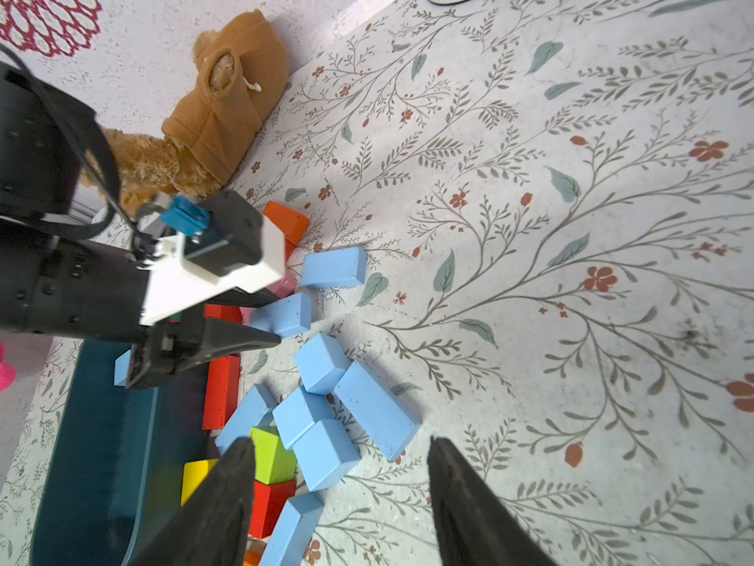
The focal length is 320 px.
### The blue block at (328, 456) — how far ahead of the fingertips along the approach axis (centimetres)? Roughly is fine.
around 8 centimetres

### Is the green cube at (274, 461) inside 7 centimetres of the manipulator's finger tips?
no

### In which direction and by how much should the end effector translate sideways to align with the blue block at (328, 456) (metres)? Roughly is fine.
0.01 metres left

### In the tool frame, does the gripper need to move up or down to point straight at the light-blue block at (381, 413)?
down

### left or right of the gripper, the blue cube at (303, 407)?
left

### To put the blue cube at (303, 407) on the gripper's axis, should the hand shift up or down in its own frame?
down

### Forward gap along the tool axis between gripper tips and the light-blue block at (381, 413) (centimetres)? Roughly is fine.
around 9 centimetres

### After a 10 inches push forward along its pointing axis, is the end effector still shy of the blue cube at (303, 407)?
no

